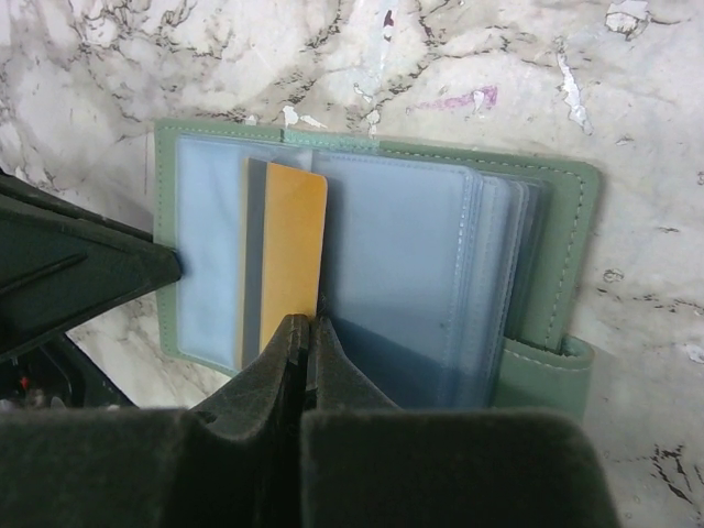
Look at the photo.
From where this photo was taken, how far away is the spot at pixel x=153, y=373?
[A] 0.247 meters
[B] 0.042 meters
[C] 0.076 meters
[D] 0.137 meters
A
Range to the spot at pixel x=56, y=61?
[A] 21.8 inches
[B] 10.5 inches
B
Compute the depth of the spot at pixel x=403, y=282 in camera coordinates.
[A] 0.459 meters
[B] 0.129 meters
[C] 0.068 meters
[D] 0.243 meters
B
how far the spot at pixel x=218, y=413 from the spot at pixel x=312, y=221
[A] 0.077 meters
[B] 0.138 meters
A
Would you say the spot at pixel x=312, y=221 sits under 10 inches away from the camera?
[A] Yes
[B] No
A
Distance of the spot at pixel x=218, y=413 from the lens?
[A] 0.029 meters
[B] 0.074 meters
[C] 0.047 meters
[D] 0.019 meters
B
